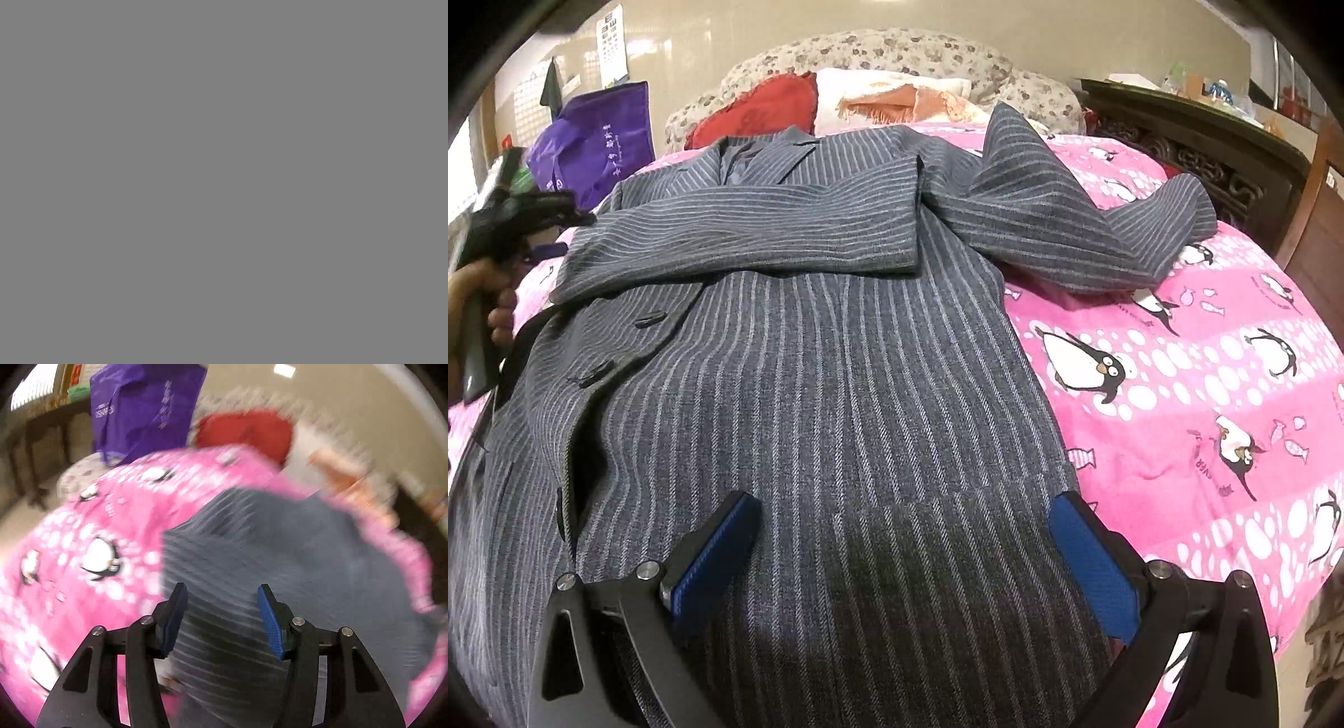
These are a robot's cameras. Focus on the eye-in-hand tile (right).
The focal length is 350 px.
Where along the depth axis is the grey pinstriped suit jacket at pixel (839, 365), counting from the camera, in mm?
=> 134 mm, roughly.
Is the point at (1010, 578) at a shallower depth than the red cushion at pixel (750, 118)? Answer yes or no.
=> Yes.
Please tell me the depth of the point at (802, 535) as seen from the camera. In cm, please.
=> The point at (802, 535) sits about 9.6 cm away.
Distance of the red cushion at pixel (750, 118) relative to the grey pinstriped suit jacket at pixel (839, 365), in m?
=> ~0.928 m
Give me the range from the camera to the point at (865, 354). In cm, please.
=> Estimated at 13.9 cm.
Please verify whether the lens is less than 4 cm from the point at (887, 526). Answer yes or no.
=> No.
